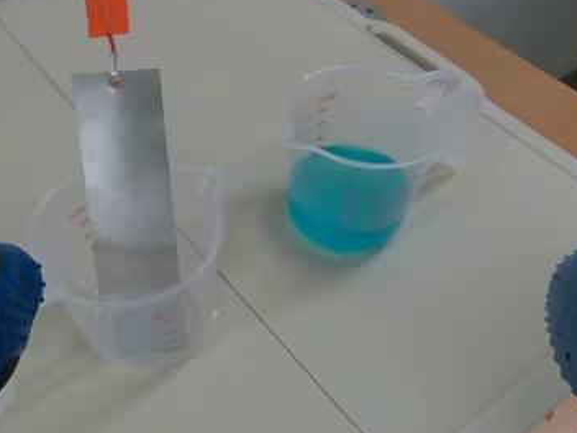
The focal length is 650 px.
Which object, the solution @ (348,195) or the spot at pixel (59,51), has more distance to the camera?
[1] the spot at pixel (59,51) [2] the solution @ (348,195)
1
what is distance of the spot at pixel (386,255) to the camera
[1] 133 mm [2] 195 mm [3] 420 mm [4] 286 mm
3
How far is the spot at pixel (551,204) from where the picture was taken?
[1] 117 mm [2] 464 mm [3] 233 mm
2
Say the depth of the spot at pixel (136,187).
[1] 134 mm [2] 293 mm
2
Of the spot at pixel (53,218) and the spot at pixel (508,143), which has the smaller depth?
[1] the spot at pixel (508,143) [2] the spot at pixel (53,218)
2
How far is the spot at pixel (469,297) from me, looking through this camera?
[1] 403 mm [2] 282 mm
1
